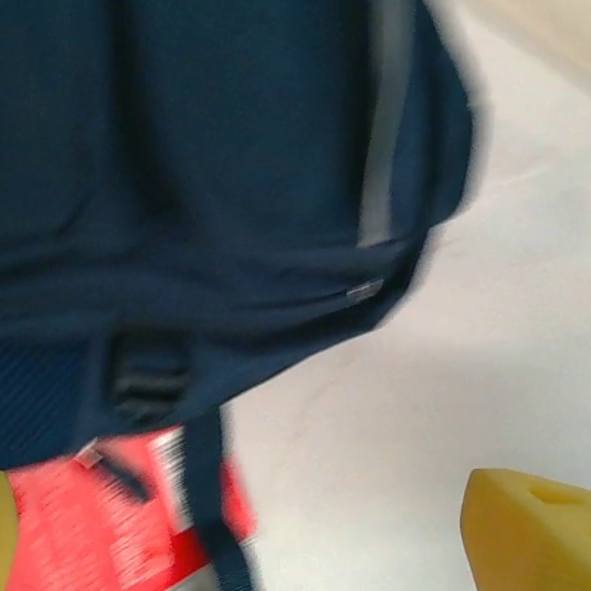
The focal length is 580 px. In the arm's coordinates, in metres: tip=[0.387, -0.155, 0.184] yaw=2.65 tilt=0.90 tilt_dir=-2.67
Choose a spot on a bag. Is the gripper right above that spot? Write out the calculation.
Bag: at (145, 167)
Spot straight below the gripper: (17, 466)
Gap right in the image ~ 0.020 m
Gap up in the image ~ 0.094 m
Image right, in the arm's axes = (cos(yaw), sin(yaw)) = (cos(2.65), sin(2.65)) = (-0.882, 0.472)
Image up, in the arm's axes = (-sin(yaw), cos(yaw)) = (-0.472, -0.882)
Move = gap right * image right + gap up * image up = 0.020 * (-0.882, 0.472) + 0.094 * (-0.472, -0.882) = (-0.062, -0.073) m
New position = tip + move = (0.387, -0.155) + (-0.062, -0.073) = (0.325, -0.228) m
Distance to move = sqrt((-0.062)**2 + (-0.073)**2) = 0.096 m
Lined up (within 0.02 m)? 0.096 >= 0.02, so no
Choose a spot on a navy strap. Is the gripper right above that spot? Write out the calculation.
Navy strap: at (204, 439)
Spot straight below the gripper: (17, 466)
Gap right in the image ~ 0.092 m
Gap up in the image ~ 0.007 m
Image right, in the arm's axes = (cos(yaw), sin(yaw)) = (cos(2.65), sin(2.65)) = (-0.882, 0.472)
Image up, in the arm's axes = (-sin(yaw), cos(yaw)) = (-0.472, -0.882)
Move = gap right * image right + gap up * image up = 0.092 * (-0.882, 0.472) + 0.007 * (-0.472, -0.882) = (-0.084, 0.037) m
New position = tip + move = (0.387, -0.155) + (-0.084, 0.037) = (0.303, -0.118) m
Distance to move = sqrt((-0.084)**2 + 0.037**2) = 0.092 m
Lined up (within 0.02 m)? 0.092 >= 0.02, so no
